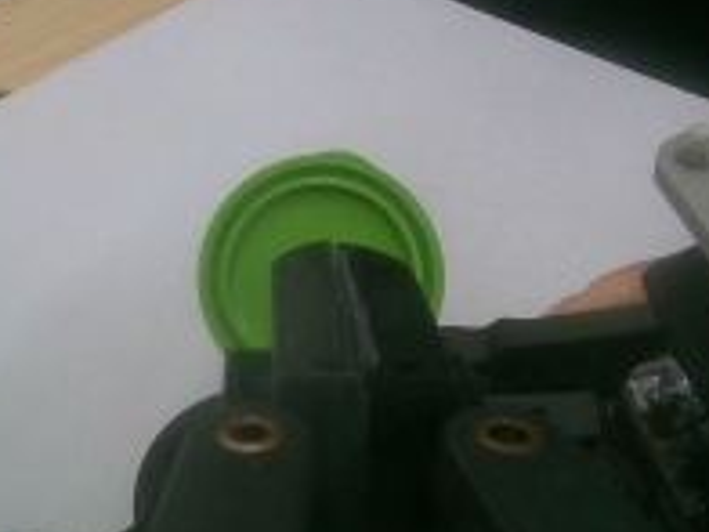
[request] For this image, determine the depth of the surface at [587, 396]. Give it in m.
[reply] Around 0.159 m.
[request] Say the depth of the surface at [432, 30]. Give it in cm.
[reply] Somewhere near 45.6 cm.
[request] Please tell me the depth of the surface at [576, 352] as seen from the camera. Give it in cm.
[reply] Approximately 16.1 cm.
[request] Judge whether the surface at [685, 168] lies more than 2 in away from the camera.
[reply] Yes
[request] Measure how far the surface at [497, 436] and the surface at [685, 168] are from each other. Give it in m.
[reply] approx 0.058 m
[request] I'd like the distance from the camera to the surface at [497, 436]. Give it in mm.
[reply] Close to 76 mm.
